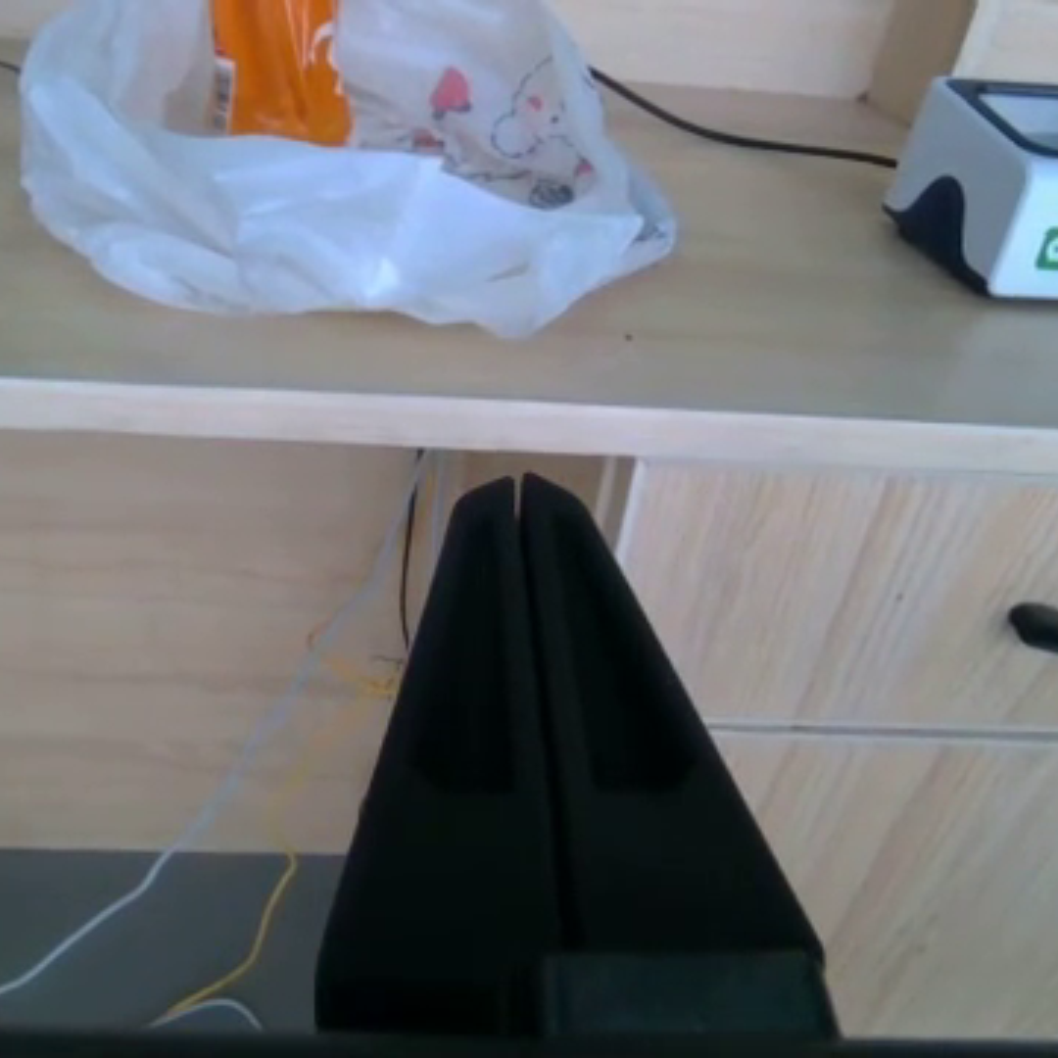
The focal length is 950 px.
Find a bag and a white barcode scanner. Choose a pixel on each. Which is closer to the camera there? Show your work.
Bag: at (459, 221), depth: about 26.3 cm
White barcode scanner: at (1053, 195), depth: about 38.0 cm
Compare the depths: 26.3 < 38.0
Closer: bag
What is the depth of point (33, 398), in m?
0.30
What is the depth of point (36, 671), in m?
1.00
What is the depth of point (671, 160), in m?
0.53
